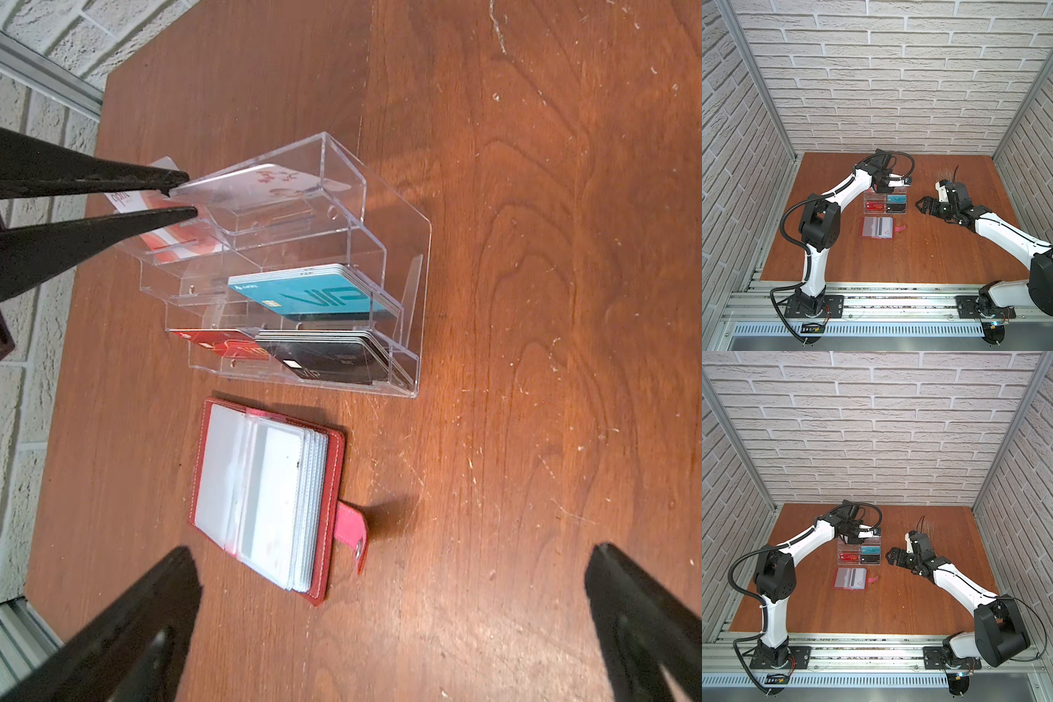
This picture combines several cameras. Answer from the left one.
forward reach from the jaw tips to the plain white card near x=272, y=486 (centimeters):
14.1
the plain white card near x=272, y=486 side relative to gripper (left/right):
left
